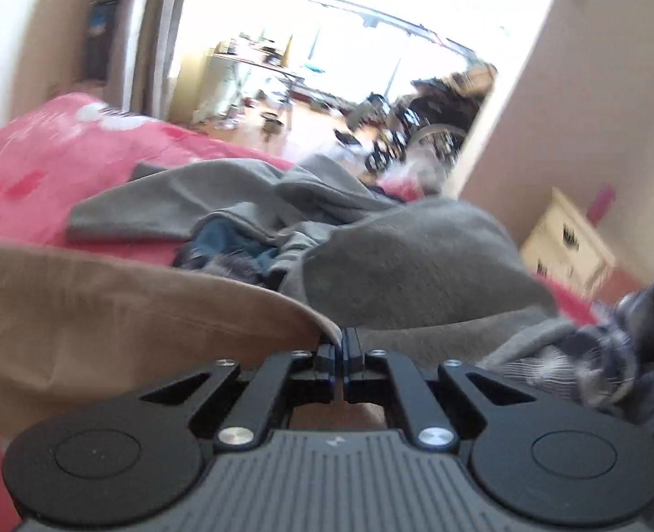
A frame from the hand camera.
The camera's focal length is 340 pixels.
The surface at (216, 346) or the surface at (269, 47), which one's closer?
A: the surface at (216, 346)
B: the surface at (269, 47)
A
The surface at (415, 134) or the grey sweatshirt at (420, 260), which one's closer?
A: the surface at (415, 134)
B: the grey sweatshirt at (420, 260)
B
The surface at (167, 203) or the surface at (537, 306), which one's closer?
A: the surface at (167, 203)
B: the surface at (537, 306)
B
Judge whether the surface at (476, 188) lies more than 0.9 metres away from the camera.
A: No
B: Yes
B
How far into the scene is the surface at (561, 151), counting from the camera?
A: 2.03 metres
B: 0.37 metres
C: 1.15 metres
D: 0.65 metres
C
